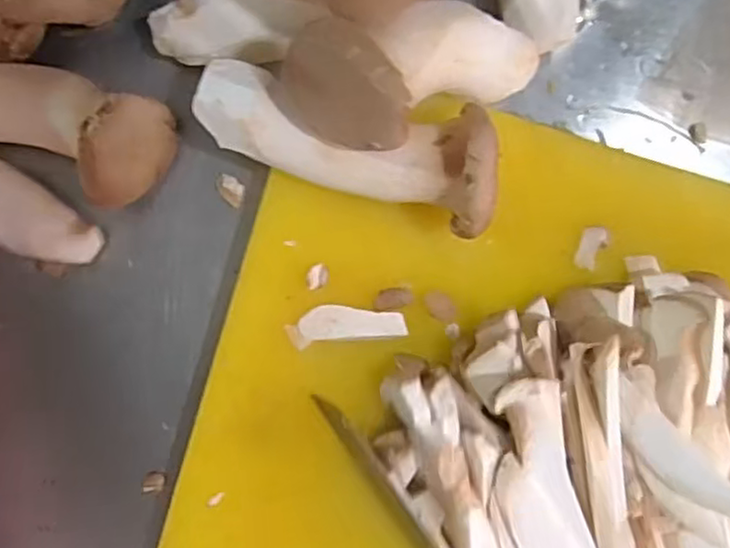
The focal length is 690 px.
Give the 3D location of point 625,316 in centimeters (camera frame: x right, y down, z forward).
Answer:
(12.0, 1.9, 32.4)

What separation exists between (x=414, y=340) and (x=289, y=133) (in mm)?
117

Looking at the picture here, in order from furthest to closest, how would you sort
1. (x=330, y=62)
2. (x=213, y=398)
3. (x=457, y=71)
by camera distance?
1. (x=213, y=398)
2. (x=457, y=71)
3. (x=330, y=62)

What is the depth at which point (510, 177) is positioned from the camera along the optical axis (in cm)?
34.7

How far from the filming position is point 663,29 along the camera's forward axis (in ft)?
1.19

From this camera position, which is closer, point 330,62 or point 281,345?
point 330,62

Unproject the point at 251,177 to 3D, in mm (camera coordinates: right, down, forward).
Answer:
(-59, -50, 360)

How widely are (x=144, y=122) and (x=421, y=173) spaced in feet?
0.43

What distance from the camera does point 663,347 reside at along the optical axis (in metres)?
0.32

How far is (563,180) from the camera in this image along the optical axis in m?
0.35

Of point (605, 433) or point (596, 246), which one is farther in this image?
point (596, 246)

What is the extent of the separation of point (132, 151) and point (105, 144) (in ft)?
0.05

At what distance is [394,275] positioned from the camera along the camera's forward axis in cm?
34.3

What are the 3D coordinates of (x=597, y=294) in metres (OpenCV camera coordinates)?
(0.111, 0.010, 0.334)

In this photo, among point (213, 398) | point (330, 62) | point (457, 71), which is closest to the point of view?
point (330, 62)

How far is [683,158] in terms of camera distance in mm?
370

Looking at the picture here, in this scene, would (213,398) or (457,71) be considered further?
(213,398)

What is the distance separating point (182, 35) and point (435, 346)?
19.3 centimetres

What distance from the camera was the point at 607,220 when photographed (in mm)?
345

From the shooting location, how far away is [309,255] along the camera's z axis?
339mm

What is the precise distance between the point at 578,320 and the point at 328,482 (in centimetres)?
14.3

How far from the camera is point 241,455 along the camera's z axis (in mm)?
340

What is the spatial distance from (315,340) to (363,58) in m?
0.14
